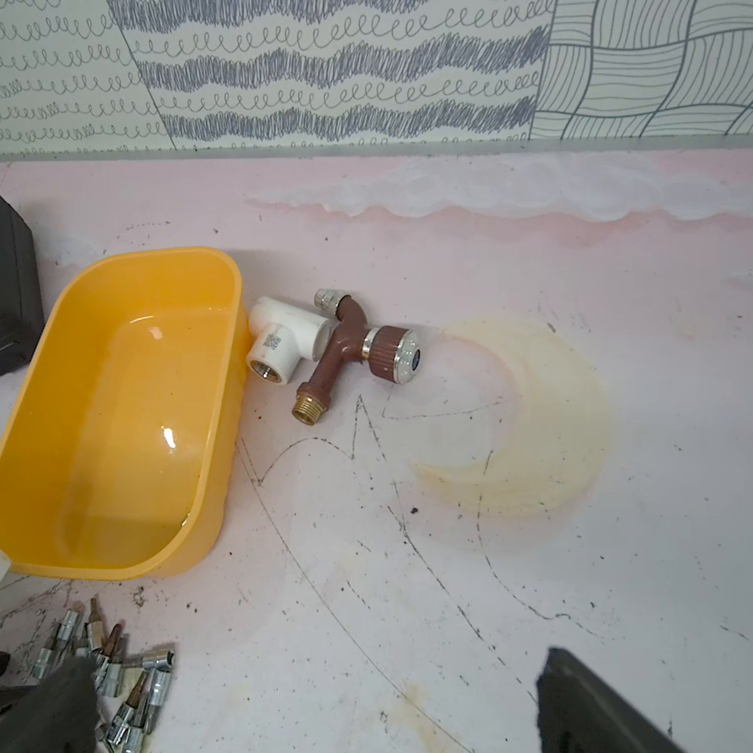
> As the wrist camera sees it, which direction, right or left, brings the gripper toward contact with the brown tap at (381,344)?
right
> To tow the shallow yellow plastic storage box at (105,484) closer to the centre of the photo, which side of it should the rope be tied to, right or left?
right
